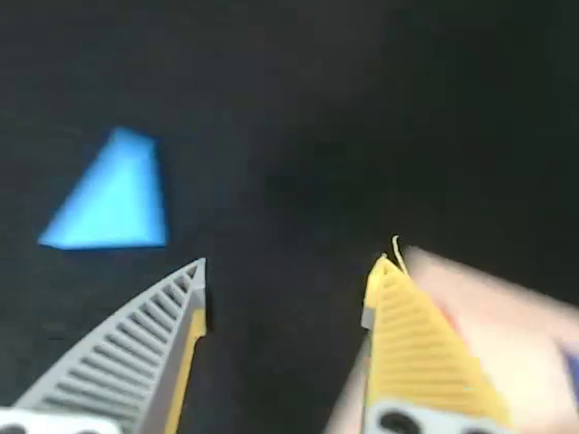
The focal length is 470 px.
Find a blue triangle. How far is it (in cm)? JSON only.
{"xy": [113, 201], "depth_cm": 15.2}
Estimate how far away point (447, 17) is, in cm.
14.3
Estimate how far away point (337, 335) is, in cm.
16.4
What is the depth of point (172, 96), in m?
0.145
